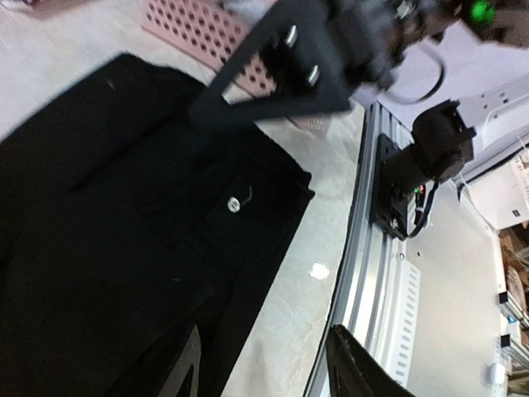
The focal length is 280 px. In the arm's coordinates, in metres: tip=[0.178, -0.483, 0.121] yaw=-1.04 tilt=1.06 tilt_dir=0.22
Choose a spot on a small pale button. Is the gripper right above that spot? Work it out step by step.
Small pale button: pixel (234, 206)
Spot straight below the gripper: (187, 339)
Error right in the picture ~ 0.028 m
Error up in the picture ~ 0.112 m
Picture right, in the arm's axes = (cos(yaw), sin(yaw)) = (cos(-1.04), sin(-1.04)) = (0.506, -0.862)
Picture up, in the arm's axes = (-sin(yaw), cos(yaw)) = (0.862, 0.506)
Move = error right * picture right + error up * picture up = 0.028 * (0.506, -0.862) + 0.112 * (0.862, 0.506) = (0.111, 0.033) m
Goal = tip + move = (0.178, -0.483) + (0.111, 0.033) = (0.289, -0.450) m
Distance to move = sqrt(0.111**2 + 0.033**2) = 0.116 m
Lined up (within 0.02 m)? 0.116 >= 0.02, so no
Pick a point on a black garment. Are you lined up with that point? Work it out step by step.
Black garment: pixel (124, 246)
Spot straight below the gripper: (187, 339)
Error right in the picture ~ -0.054 m
Error up in the picture ~ 0.061 m
Picture right, in the arm's axes = (cos(yaw), sin(yaw)) = (cos(-1.04), sin(-1.04)) = (0.506, -0.862)
Picture up, in the arm's axes = (-sin(yaw), cos(yaw)) = (0.862, 0.506)
Move = error right * picture right + error up * picture up = -0.054 * (0.506, -0.862) + 0.061 * (0.862, 0.506) = (0.025, 0.077) m
Goal = tip + move = (0.178, -0.483) + (0.025, 0.077) = (0.203, -0.406) m
Distance to move = sqrt(0.025**2 + 0.077**2) = 0.081 m
Lined up (within 0.02 m)? 0.081 >= 0.02, so no
